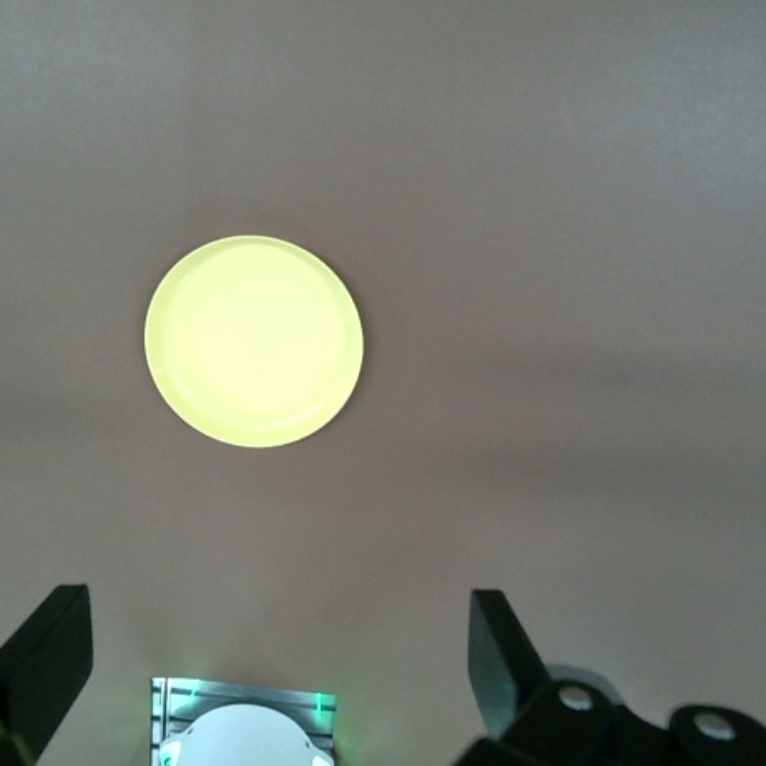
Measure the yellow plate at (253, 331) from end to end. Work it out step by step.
Actual span ≈ 18.7 cm
Edges: (145, 341), (363, 341)
Span in the image = 363 - 145 = 218 px
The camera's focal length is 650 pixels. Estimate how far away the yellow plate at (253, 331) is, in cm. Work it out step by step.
Distance = focal length · actual span / span in the image = 650 · 18.7 / 218 = 55.8 cm
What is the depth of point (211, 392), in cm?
57.1
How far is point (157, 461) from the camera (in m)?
0.599
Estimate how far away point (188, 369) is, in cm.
56.7
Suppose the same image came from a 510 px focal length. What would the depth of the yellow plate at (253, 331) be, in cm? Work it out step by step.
Distance = focal length · actual span / span in the image = 510 · 18.7 / 218 = 43.7 cm
